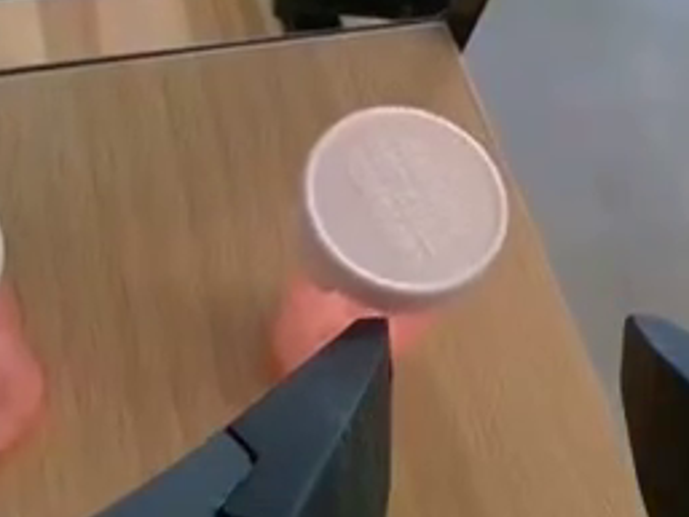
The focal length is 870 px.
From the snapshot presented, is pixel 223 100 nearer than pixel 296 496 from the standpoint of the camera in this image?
No

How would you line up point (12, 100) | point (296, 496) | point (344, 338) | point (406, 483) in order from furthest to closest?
1. point (12, 100)
2. point (406, 483)
3. point (344, 338)
4. point (296, 496)

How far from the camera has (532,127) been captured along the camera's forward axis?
141.4cm

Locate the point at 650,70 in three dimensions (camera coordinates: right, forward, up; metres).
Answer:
(0.558, 1.512, 0.342)

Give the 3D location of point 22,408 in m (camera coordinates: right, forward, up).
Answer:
(-0.048, 0.138, -0.022)

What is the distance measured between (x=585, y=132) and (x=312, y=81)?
1.33 m

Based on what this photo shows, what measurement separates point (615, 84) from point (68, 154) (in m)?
1.45

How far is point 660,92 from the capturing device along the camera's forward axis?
1.50 meters

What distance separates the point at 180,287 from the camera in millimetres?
156

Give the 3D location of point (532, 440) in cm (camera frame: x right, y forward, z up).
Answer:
(3.4, 15.6, -3.3)

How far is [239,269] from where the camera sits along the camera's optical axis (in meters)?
0.16

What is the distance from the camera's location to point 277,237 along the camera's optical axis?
16.4 cm

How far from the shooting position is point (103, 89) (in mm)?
174

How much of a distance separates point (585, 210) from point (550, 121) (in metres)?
0.17

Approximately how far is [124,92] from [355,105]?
46 mm

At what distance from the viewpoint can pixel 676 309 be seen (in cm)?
132.6

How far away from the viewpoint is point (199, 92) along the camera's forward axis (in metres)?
0.18

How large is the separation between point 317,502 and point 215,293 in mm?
95

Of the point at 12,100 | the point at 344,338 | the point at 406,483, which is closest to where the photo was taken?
the point at 344,338

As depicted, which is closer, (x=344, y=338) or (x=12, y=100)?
(x=344, y=338)

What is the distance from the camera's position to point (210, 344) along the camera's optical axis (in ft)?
0.50

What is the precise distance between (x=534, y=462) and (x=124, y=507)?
0.10m

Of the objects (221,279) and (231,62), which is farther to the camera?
(231,62)
